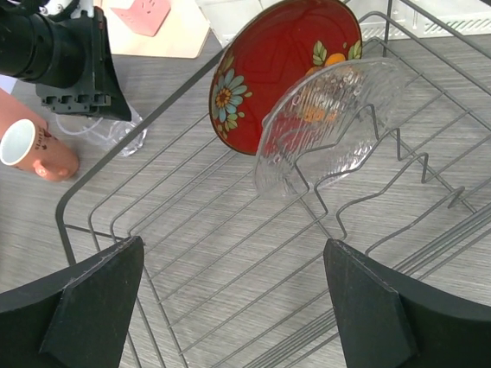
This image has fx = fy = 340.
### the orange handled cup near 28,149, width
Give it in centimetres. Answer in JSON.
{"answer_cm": 5.9}

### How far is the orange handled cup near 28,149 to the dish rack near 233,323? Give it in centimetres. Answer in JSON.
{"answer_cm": 34.8}

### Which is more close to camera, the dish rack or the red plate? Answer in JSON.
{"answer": "red plate"}

